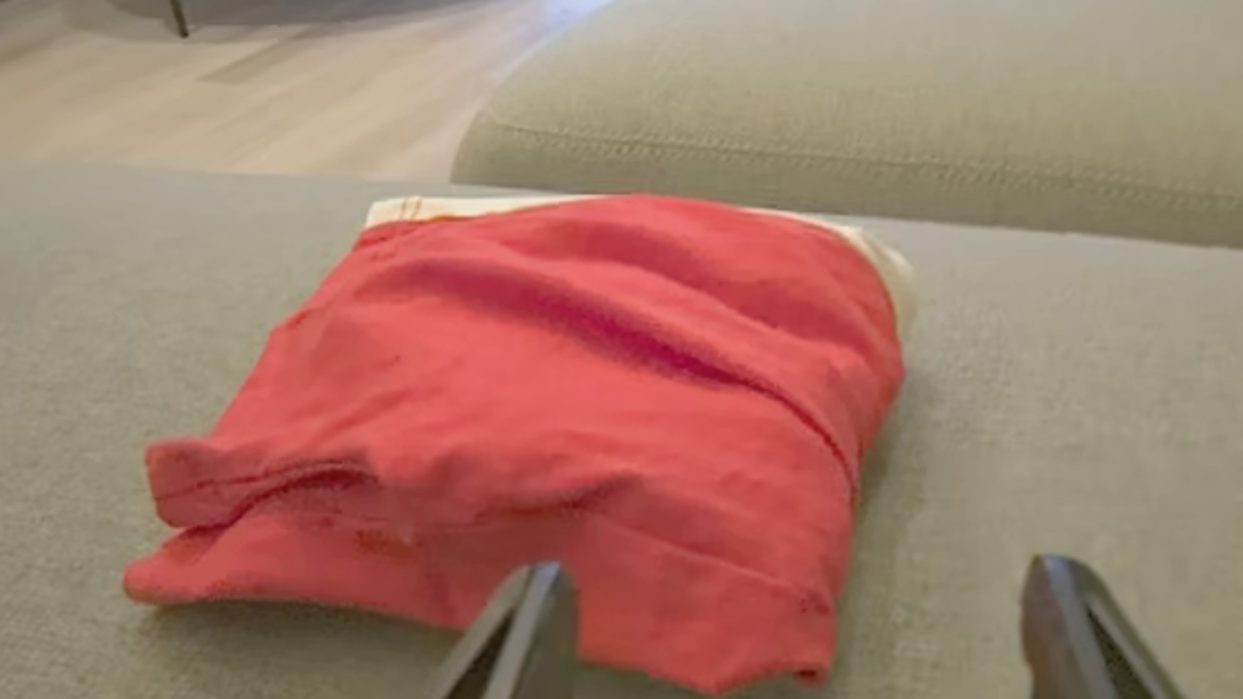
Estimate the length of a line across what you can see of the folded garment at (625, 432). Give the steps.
Actual size ≈ 14.2 cm
Endpoints: (252, 372), (858, 471)
Size in pixels = √((858 - 252)² + (471 - 372)²) = 614 px
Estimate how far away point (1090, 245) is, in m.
0.413
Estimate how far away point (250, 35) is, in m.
2.050
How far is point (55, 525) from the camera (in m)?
0.281
